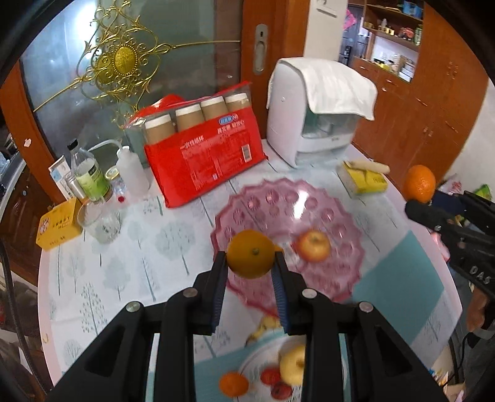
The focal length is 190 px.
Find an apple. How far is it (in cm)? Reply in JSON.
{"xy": [312, 246], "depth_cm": 30.9}
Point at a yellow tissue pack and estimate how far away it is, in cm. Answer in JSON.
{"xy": [365, 182], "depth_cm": 43.2}
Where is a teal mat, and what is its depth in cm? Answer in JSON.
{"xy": [402, 278], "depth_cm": 32.0}
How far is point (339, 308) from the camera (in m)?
0.069
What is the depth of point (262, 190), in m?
0.388
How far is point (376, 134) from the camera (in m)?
1.523
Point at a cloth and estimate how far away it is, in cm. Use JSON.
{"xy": [319, 111], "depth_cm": 33.3}
